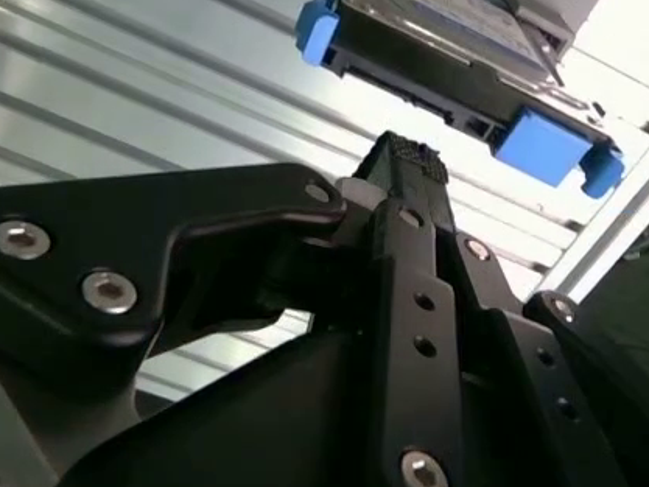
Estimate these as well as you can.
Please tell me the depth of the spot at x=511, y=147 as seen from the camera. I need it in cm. 20 cm
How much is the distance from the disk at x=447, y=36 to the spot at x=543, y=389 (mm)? 147 mm
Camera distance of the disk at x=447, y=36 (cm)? 20 cm
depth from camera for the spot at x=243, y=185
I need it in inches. 4 in
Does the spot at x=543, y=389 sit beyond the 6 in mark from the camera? no
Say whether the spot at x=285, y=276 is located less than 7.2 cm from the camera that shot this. no
